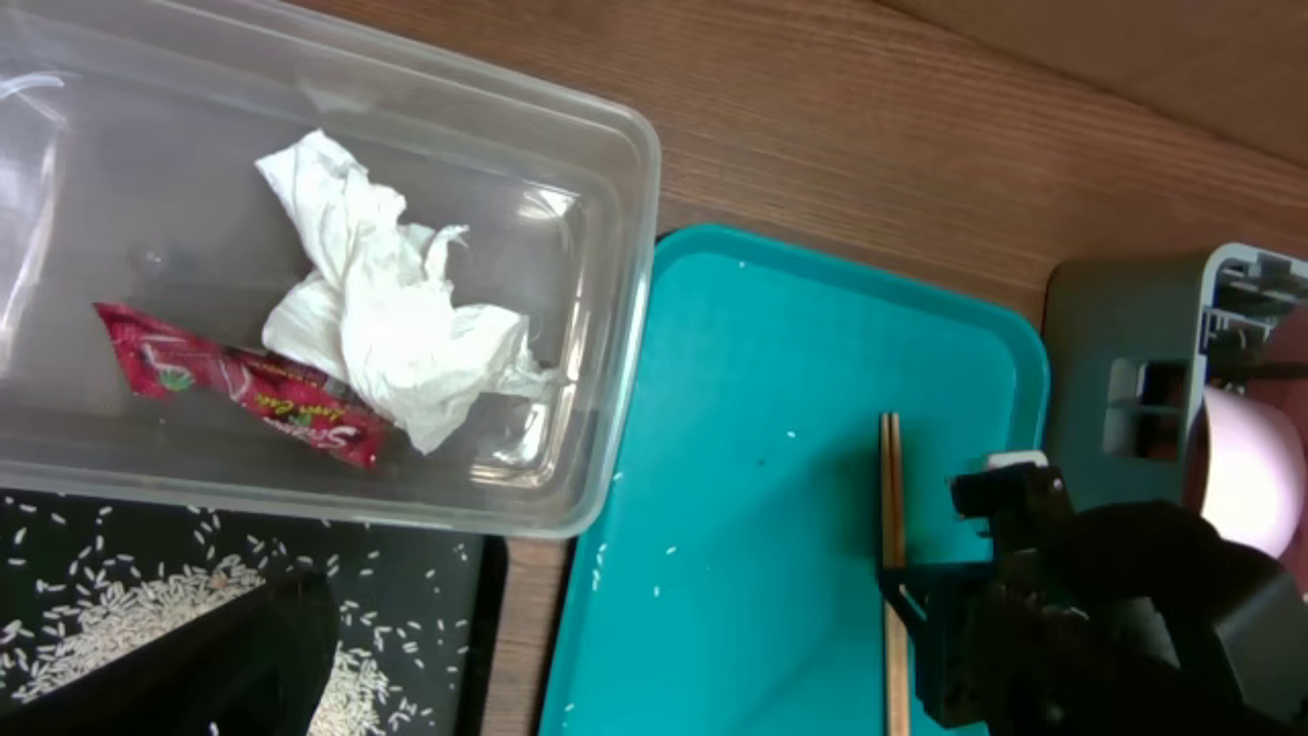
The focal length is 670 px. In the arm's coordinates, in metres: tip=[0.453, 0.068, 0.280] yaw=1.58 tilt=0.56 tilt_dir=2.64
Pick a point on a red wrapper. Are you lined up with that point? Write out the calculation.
Red wrapper: pixel (174, 360)
Going straight down, the gripper lands at: (503, 442)
Offset right in the image ≈ -0.150 m
Offset up in the image ≈ 0.040 m
Image right, in the arm's axes = (cos(yaw), sin(yaw)) = (cos(1.58), sin(1.58)) = (-0.009, 1.000)
Image up, in the arm's axes = (-sin(yaw), cos(yaw)) = (-1.000, -0.009)
Move = offset right × image right + offset up × image up = -0.150 × (-0.009, 1.000) + 0.040 × (-1.000, -0.009) = (-0.039, -0.150) m
Goal = tip + move = (0.453, 0.068) + (-0.039, -0.150) = (0.414, -0.082) m
Distance to move = √((-0.039)² + (-0.150)²) = 0.155 m
Lined up (within 0.02 m)? 0.155 ≥ 0.02, so no
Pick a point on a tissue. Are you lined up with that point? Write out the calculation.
Tissue: pixel (370, 324)
Going straight down, the gripper lands at: (503, 442)
Offset right in the image ≈ -0.063 m
Offset up in the image ≈ 0.058 m
Image right, in the arm's axes = (cos(yaw), sin(yaw)) = (cos(1.58), sin(1.58)) = (-0.009, 1.000)
Image up, in the arm's axes = (-sin(yaw), cos(yaw)) = (-1.000, -0.009)
Move = offset right × image right + offset up × image up = -0.063 × (-0.009, 1.000) + 0.058 × (-1.000, -0.009) = (-0.057, -0.064) m
Goal = tip + move = (0.453, 0.068) + (-0.057, -0.064) = (0.396, 0.004) m
Distance to move = √((-0.057)² + (-0.064)²) = 0.086 m
Lined up (within 0.02 m)? 0.086 ≥ 0.02, so no
